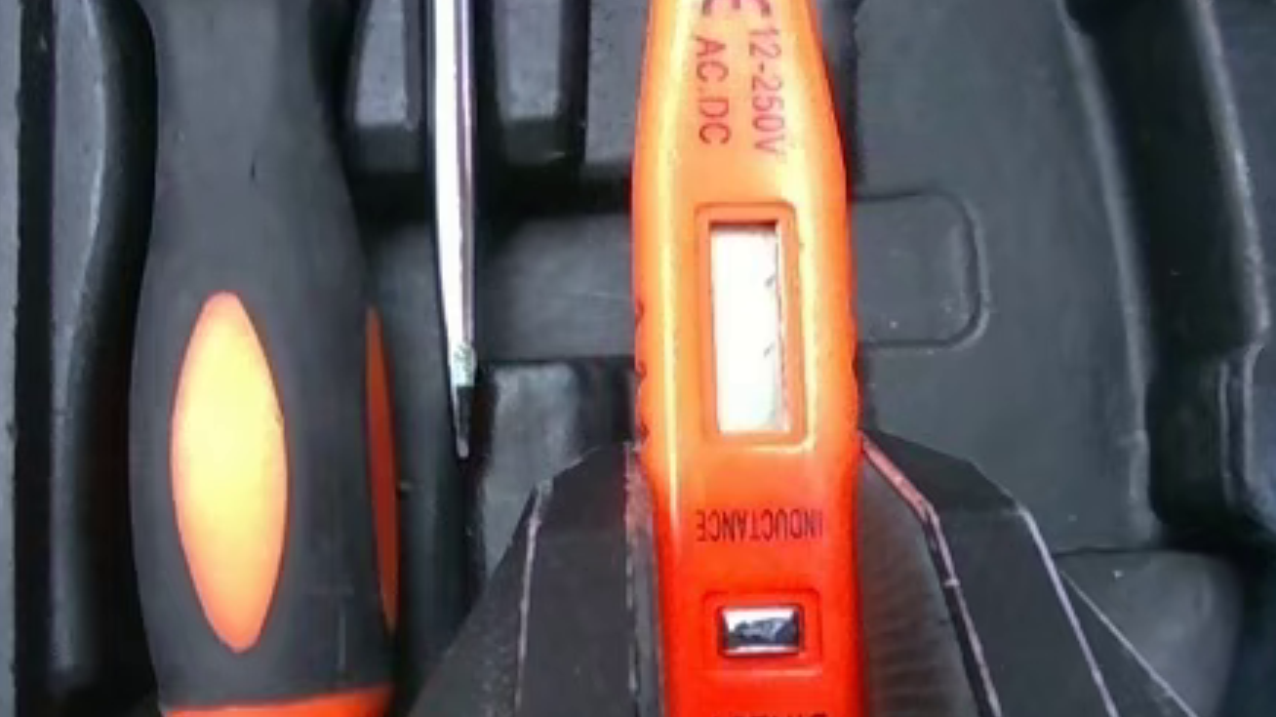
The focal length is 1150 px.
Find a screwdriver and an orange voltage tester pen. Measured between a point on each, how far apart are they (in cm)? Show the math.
Screwdriver: at (259, 490), depth ≈ 10.5 cm
Orange voltage tester pen: at (738, 253), depth ≈ 9.3 cm
Offset in the image plane ≈ 4.8 cm
Depth offset = 10.5 - 9.3 = 1.2 cm
Distance = √(offset in the image plane² + depth offset²) = √(4.8² + 1.2²) = 4.9 cm
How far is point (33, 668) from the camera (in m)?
0.102
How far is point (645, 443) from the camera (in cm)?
9.5
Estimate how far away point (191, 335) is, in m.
0.106
